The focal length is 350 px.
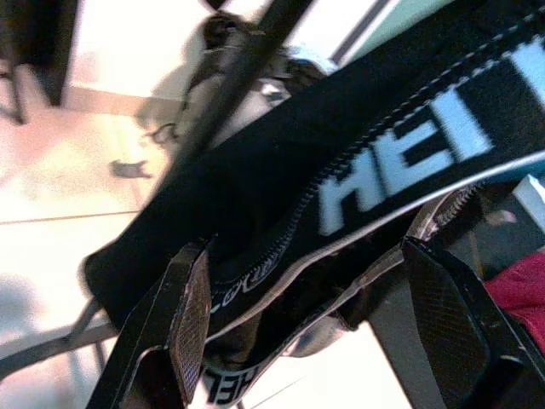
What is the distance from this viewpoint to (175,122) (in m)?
1.044

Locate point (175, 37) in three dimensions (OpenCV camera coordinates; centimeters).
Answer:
(-23.4, -39.1, 84.2)

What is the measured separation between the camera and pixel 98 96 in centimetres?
89.1

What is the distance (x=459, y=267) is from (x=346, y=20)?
3.380 ft

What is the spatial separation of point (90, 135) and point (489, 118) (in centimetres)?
97.6

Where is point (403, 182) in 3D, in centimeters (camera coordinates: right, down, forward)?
(3.4, -0.3, 8.8)

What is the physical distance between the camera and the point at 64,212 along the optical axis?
0.773m

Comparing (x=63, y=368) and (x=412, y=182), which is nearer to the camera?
(x=412, y=182)

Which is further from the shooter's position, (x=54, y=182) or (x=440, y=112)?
(x=54, y=182)

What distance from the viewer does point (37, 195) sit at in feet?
2.501

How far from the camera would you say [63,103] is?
87.7cm

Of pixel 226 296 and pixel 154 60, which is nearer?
pixel 226 296

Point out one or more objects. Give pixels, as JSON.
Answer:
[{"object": "black garment", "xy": [340, 171]}]

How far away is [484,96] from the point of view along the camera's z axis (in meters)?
0.079

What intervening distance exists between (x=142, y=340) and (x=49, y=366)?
2.331 feet

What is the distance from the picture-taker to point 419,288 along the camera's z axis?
0.310ft

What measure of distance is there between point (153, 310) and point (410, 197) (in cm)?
6.8

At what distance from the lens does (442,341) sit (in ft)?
0.271
